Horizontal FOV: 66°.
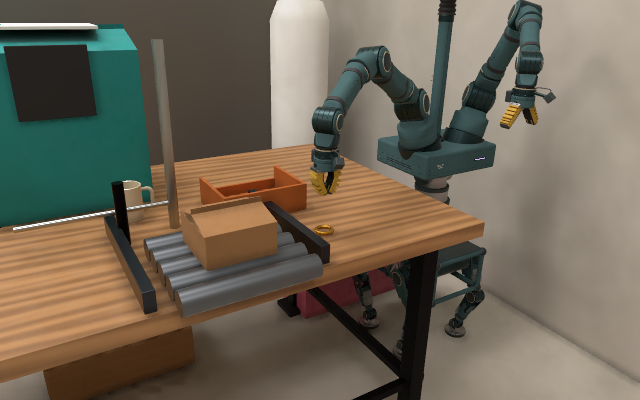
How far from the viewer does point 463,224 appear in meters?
1.534

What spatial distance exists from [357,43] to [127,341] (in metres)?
2.710

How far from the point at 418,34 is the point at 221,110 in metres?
1.192

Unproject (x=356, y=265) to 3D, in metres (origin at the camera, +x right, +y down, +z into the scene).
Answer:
(0.097, 0.174, 1.322)

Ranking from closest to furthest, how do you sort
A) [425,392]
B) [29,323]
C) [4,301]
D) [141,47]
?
1. [29,323]
2. [4,301]
3. [425,392]
4. [141,47]

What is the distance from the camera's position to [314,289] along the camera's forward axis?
2305 millimetres

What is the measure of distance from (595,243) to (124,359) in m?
2.003

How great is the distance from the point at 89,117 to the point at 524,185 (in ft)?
6.245

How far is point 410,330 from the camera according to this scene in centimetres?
168.8

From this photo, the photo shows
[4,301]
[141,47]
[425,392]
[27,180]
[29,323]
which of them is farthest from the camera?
[141,47]

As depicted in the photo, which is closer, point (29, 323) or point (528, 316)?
point (29, 323)

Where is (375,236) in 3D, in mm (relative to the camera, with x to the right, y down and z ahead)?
(161, 106, 1442)

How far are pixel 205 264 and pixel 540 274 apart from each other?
1.848 metres

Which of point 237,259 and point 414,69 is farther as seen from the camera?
point 414,69

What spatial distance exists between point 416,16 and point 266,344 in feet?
6.363

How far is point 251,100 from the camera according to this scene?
287.3 centimetres

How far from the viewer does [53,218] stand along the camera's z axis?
4.964ft

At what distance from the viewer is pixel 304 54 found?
9.266 ft

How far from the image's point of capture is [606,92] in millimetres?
1977

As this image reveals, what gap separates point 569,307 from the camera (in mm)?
2291

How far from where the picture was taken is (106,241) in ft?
4.520

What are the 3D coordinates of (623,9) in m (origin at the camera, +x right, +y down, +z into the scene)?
(1.141, -0.716, 1.869)
